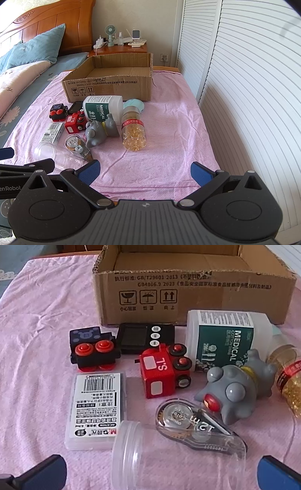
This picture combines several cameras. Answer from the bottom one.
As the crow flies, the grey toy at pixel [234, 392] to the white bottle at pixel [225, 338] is 5.9 centimetres.
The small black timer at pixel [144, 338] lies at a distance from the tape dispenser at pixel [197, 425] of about 13.6 centimetres.
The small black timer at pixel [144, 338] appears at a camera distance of 34.4 centimetres.
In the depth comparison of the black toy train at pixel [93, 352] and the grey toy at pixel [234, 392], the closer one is the grey toy.
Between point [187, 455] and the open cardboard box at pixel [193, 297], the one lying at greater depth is the open cardboard box at pixel [193, 297].
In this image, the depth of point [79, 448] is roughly 24.0 centimetres.
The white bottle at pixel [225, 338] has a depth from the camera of 27.6 centimetres.
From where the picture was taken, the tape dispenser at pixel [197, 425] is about 24.8 centimetres away.
